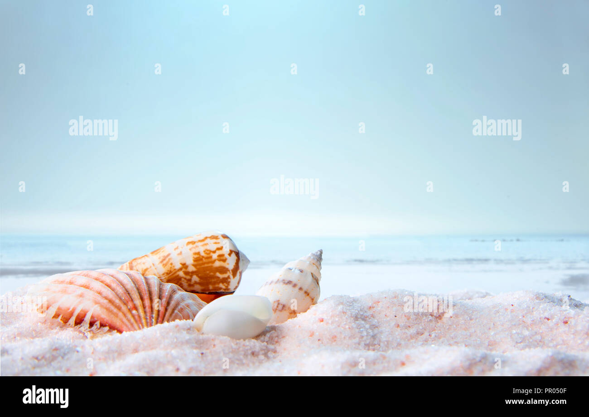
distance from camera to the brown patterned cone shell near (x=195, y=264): 20.7 centimetres
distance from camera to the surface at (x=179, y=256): 20.7 centimetres
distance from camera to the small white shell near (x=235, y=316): 13.4 centimetres
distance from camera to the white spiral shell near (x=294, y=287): 17.7 centimetres
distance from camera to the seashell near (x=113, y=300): 15.6 centimetres
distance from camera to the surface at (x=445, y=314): 15.4 centimetres
